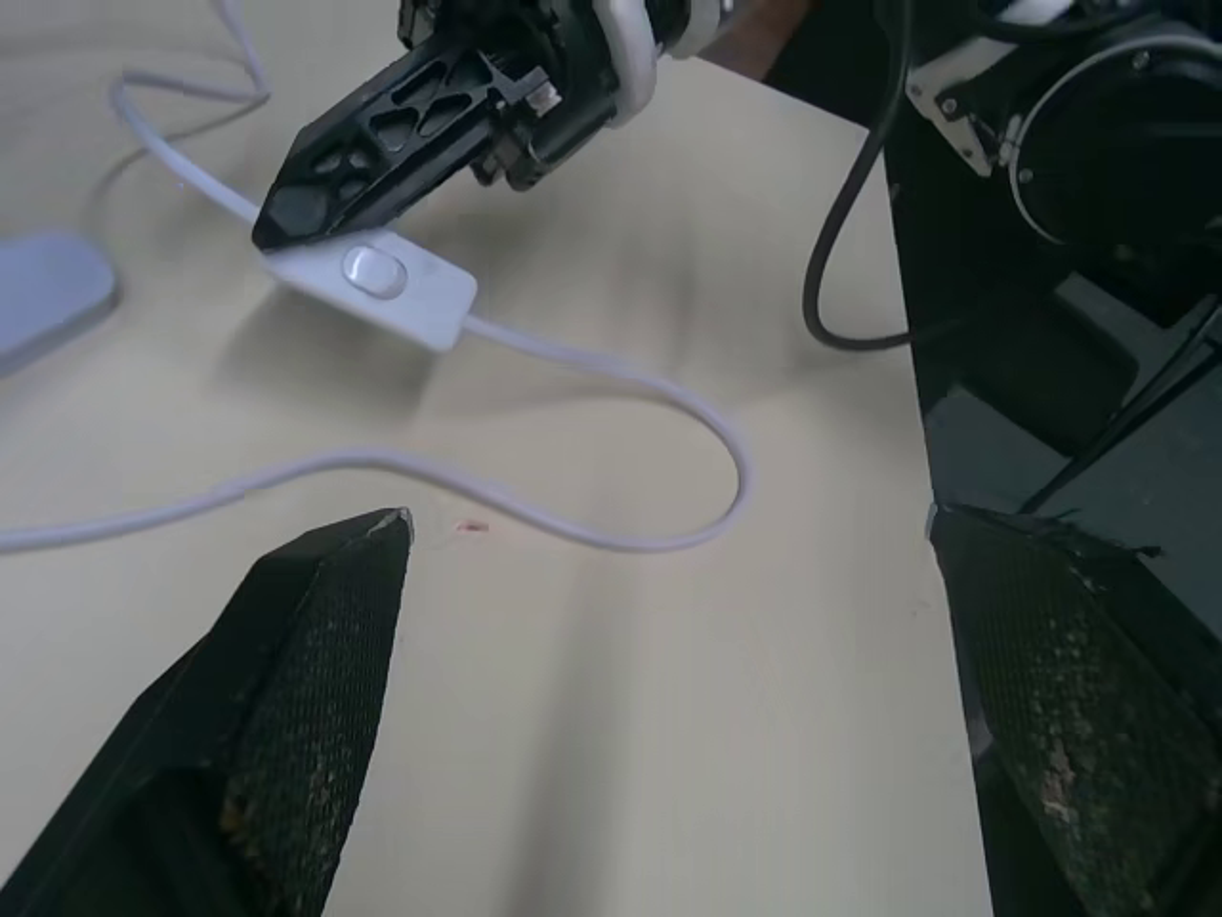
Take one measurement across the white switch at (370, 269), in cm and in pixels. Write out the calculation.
True size ≈ 1.8 cm
Edges: (343, 256), (403, 286)
Size in the image = √((403 − 343)² + (286 − 256)²) = 67 px
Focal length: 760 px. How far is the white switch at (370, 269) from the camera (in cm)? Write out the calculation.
Distance from the camera = focal length × true size ÷ size in the image = 760 × 1.8 ÷ 67 = 20.4 cm
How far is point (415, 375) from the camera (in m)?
0.26
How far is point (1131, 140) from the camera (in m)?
0.23
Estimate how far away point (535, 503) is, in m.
0.24
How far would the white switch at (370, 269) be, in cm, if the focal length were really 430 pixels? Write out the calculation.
Distance from the camera = focal length × true size ÷ size in the image = 430 × 1.8 ÷ 67 = 11.6 cm
